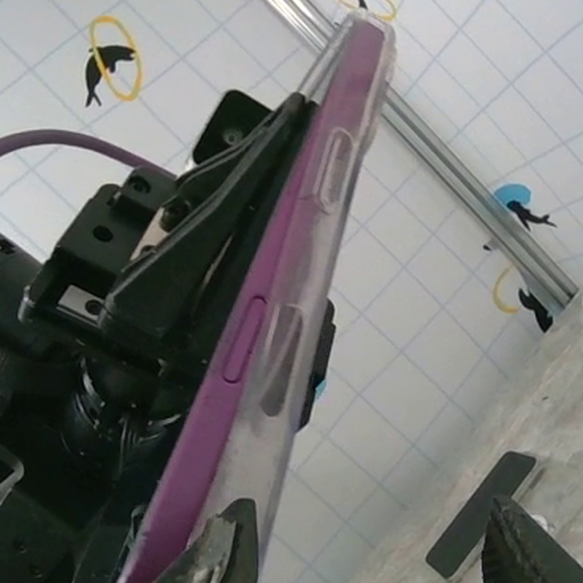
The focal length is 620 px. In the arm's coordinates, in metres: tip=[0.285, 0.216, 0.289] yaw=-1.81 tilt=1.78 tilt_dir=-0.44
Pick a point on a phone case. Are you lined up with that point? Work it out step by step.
Phone case: at (262, 320)
Spot straight below the gripper: below the picture
Gap right in the picture ≈ 0.006 m
Gap up in the picture ≈ 0.020 m
Picture right, in the arm's axes = (cos(yaw), sin(yaw)) = (cos(-1.81), sin(-1.81)) = (-0.237, -0.972)
Picture up, in the arm's axes = (-sin(yaw), cos(yaw)) = (0.972, -0.237)
Move = gap right × picture right + gap up × picture up = 0.006 × (-0.237, -0.972) + 0.020 × (0.972, -0.237) = (0.018, -0.011) m
Target = tip + move = (0.285, 0.216) + (0.018, -0.011) = (0.303, 0.205) m
Distance to move = √(0.018² + (-0.011)²) = 0.021 m
Lined up (within 0.02 m)? 0.021 ≥ 0.02, so no
